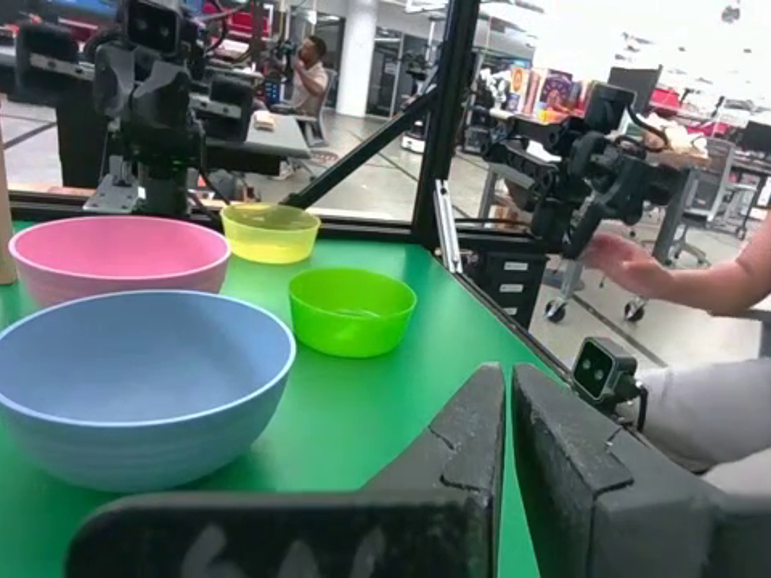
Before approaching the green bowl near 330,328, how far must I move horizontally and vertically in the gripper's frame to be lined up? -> Go 0.122 metres left and 0.122 metres down.
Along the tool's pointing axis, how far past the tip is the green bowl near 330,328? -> I'd say 0.308 metres.
